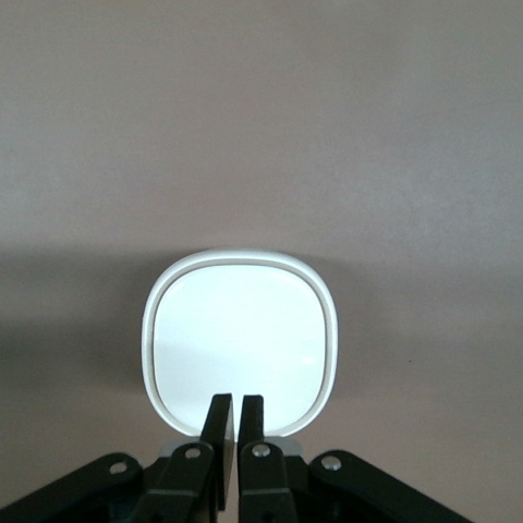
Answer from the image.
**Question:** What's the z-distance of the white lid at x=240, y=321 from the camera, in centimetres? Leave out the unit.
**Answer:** 27.8

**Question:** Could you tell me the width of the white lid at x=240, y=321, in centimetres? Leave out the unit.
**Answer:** 12.9

